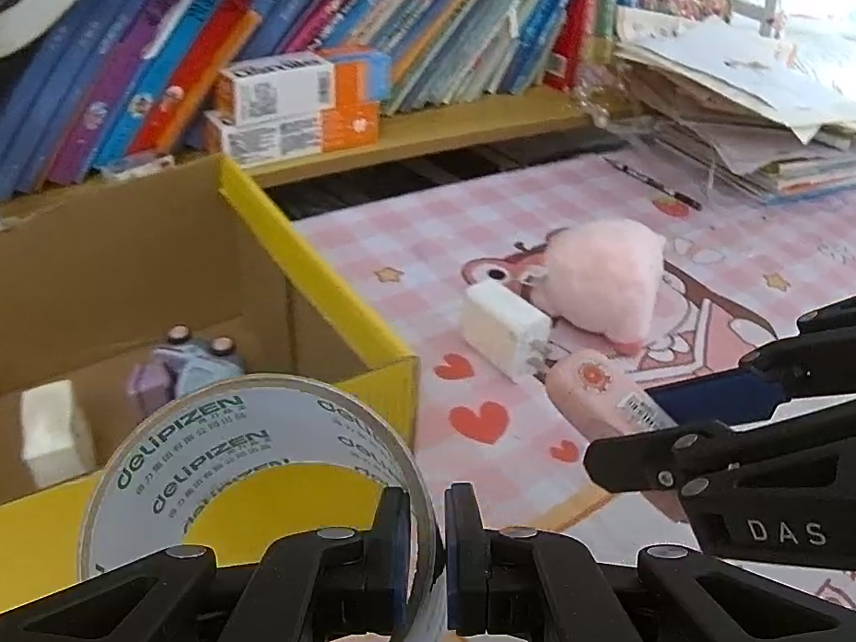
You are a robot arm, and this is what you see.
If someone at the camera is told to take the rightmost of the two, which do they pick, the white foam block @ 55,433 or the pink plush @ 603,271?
the pink plush

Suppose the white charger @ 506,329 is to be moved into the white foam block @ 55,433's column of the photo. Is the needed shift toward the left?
yes

